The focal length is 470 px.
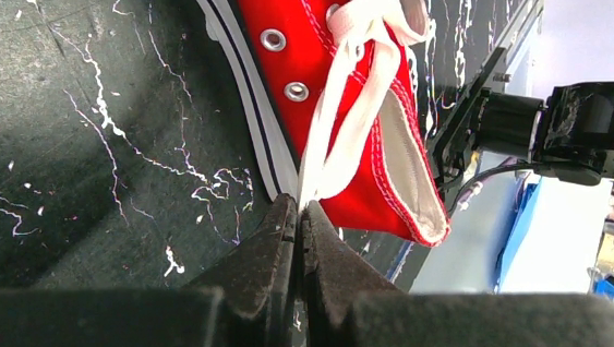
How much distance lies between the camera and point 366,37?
15.5 cm

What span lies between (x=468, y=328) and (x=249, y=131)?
0.179 meters

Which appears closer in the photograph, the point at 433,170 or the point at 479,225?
the point at 433,170

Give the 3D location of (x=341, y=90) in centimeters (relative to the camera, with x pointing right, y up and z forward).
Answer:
(1.1, 2.7, 15.1)

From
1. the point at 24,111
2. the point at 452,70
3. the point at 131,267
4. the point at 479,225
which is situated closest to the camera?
the point at 24,111

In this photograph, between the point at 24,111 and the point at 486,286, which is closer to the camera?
the point at 24,111

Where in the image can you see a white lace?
(340, 98)

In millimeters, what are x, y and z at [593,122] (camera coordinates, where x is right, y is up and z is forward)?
(248, 44, 403)

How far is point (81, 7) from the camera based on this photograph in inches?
5.16

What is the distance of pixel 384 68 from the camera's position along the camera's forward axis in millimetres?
161

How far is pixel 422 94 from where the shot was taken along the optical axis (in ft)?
1.207

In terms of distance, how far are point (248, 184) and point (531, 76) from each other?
655 millimetres

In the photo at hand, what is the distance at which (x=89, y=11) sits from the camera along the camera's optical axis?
0.439 ft

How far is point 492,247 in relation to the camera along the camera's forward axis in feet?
2.564

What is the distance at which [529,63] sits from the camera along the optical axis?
2.250ft

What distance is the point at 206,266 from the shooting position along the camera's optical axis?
0.670ft

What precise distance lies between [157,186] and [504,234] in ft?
2.617

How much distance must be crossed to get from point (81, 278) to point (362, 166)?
0.350 ft
